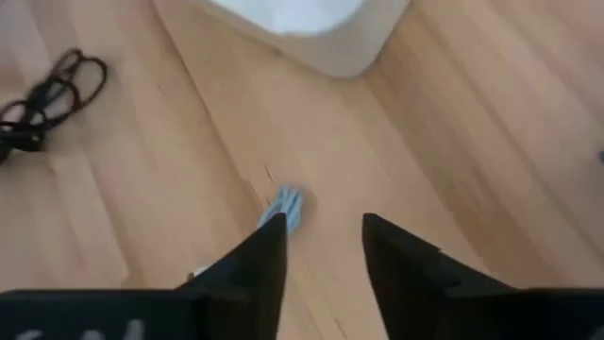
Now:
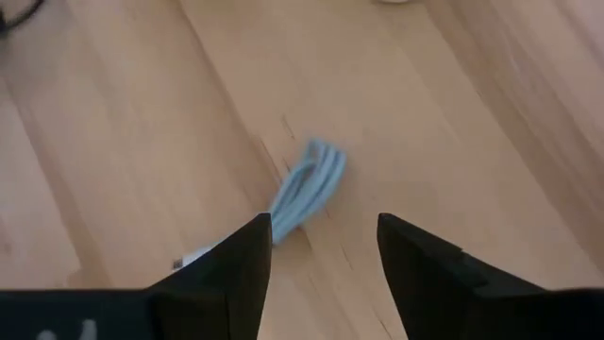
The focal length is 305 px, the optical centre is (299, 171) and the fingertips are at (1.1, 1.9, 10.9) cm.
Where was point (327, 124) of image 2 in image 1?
[296, 169]
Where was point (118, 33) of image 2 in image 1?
[152, 102]
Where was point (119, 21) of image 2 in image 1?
[152, 93]
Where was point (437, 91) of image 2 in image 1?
[375, 145]
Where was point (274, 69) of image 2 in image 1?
[258, 129]
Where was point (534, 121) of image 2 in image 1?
[448, 166]
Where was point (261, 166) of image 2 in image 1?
[249, 202]
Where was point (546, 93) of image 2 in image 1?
[458, 143]
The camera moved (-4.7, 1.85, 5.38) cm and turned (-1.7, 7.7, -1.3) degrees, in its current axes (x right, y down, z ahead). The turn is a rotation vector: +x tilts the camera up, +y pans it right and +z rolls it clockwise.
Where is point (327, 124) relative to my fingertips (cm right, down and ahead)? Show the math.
In image 1: (296, 169)
Lens distortion: small
With the camera's turn undone = (296, 169) rotated by (1.7, -7.7, 1.3) degrees = (255, 159)
Parallax in x = 255 − 327 = -72 px
Pixels from centre = 255 − 299 = -44 px
Depth = (focal length × move right − pixels from centre × move ahead) / parallax = (305 × (-4.7) − (-44) × 5.38) / (-72) = (-1433.5 − (-236.72)) / (-72) = -1196.78 / (-72) = 16.6 cm
Right of the camera = (x − centre x) × depth / focal length = (327 − 299) × 16.6 / 305 = 1.5 cm
Down from the camera = (y − centre y) × depth / focal length = (124 − 171) × 16.6 / 305 = -2.6 cm
From the fingertips = (right, down, depth) − fingertips = (1.5, -2.6, 16.6) − (1.1, 1.9, 10.9) = (0.4, -4.5, 5.7) cm
Is that point where the fingertips would close? no
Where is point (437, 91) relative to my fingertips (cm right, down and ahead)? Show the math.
In image 1: (375, 145)
Lens distortion: small
With the camera's turn undone = (375, 145) rotated by (1.7, -7.7, 1.3) degrees = (333, 138)
Parallax in x = 333 − 437 = -104 px
Pixels from centre = 333 − 299 = 34 px
Depth = (focal length × move right − pixels from centre × move ahead) / parallax = (305 × (-4.7) − 34 × 5.38) / (-104) = (-1433.5 − 182.92) / (-104) = -1616.42 / (-104) = 15.5 cm
Right of the camera = (x − centre x) × depth / focal length = (437 − 299) × 15.5 / 305 = 7.0 cm
Down from the camera = (y − centre y) × depth / focal length = (91 − 171) × 15.5 / 305 = -4.1 cm
From the fingertips = (right, down, depth) − fingertips = (7.0, -4.1, 15.5) − (1.1, 1.9, 10.9) = (5.9, -6.0, 4.6) cm
Is that point where the fingertips would close? no
